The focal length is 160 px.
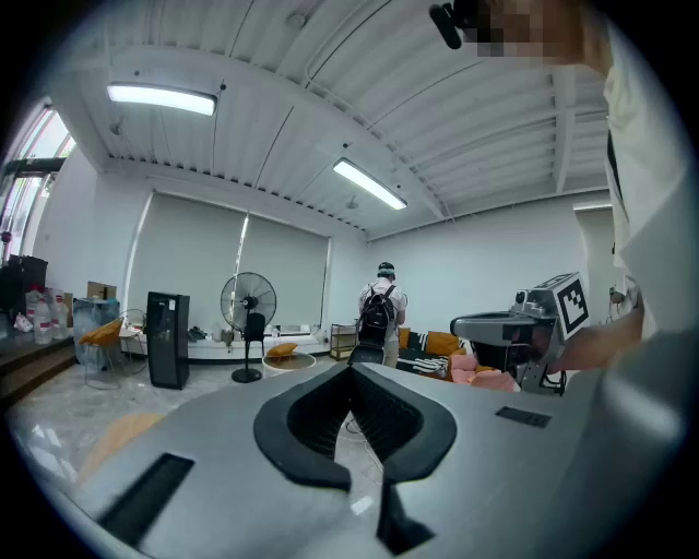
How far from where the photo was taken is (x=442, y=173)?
2.01 metres

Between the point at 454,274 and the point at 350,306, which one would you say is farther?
the point at 350,306

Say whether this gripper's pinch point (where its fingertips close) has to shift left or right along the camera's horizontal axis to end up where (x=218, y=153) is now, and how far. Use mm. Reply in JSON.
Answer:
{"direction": "left", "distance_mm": 1927}

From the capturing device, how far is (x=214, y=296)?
95.02 inches

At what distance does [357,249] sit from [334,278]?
1.06 meters

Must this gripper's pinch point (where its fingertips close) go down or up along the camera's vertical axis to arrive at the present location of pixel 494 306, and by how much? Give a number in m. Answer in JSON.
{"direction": "down", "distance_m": 0.455}

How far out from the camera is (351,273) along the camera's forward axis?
415.8 centimetres

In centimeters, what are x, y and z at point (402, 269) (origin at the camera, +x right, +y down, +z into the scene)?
(120.1, -15.8, 370.6)

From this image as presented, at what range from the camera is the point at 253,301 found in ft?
6.88

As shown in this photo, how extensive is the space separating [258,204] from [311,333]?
9.491 ft

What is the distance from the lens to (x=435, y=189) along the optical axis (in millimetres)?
2414

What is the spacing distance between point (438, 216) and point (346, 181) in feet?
5.99

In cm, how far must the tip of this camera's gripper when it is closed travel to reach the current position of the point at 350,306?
401.2

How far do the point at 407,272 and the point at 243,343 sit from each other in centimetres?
353.2

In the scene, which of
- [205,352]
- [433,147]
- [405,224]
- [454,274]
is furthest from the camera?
[405,224]

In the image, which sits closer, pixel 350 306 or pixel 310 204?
pixel 310 204

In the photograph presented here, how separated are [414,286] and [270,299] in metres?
2.80

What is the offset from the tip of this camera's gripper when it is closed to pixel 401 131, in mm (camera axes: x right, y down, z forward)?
(570, -1688, 1364)

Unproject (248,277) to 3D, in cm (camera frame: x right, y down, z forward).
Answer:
(-141.6, 2.7, 210.0)

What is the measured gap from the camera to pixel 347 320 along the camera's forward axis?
3979 millimetres

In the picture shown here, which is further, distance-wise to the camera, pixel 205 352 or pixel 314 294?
pixel 314 294

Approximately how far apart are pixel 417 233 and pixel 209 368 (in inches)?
184.62

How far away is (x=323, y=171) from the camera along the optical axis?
2.24 metres

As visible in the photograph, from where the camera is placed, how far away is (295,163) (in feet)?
6.74

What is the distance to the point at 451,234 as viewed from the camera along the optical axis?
2944mm

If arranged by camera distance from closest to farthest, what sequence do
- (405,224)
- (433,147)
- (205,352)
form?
1. (433,147)
2. (205,352)
3. (405,224)

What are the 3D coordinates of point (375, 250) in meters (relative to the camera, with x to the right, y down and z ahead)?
(0.676, -0.690, 4.421)
